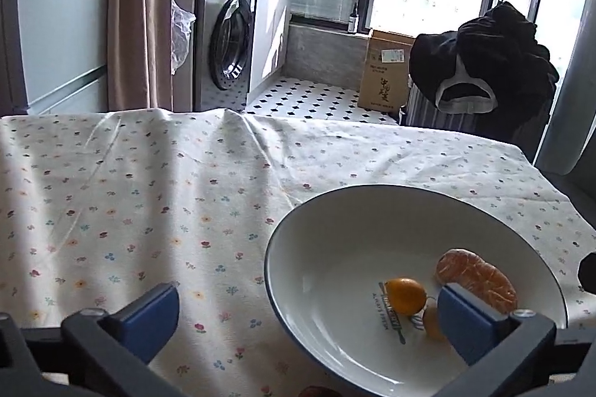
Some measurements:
[request] Judging by the image, how wide do you think the small orange fruit at <404, 292> is?
[reply] Roughly 2.6 cm.
[request] how far is the white plate at <332, 255> from the small orange fruit at <404, 292> in real life
[reply] Roughly 6.2 cm.
[request] depth from camera for the white plate at <332, 255>
[reply] Roughly 31.4 cm.
